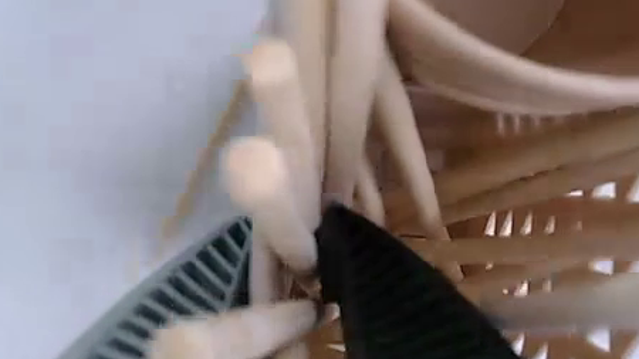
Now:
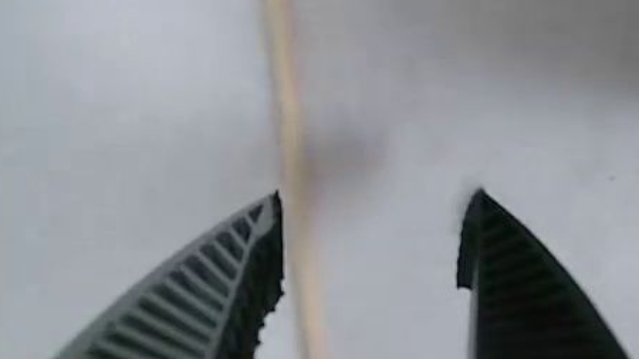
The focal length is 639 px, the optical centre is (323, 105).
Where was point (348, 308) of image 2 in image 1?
out of view
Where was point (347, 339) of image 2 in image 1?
out of view
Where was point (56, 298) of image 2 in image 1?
out of view
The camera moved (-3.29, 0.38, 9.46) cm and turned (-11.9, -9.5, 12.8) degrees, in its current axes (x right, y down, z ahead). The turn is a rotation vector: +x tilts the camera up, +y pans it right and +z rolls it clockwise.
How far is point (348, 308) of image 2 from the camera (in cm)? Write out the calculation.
Match in image 1: out of view, so can't triangulate
Depth by eye ≈ 16.9 cm
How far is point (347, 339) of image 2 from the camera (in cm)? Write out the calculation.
Match in image 1: out of view, so can't triangulate
Depth by eye ≈ 17.1 cm
